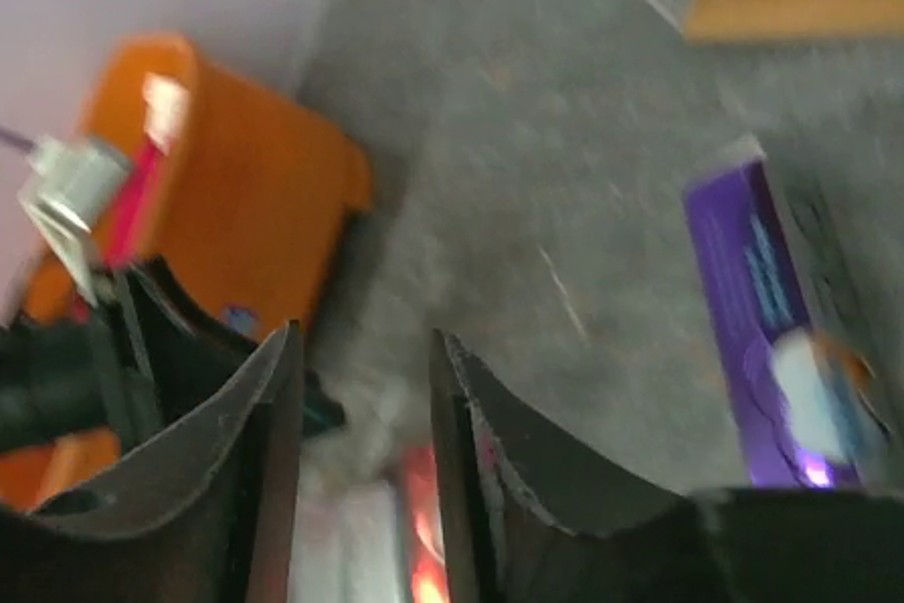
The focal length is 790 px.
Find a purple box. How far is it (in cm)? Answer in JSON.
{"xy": [814, 417], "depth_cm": 30.0}
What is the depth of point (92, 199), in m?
0.361
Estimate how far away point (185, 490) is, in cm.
7.7
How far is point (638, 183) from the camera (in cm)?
44.1
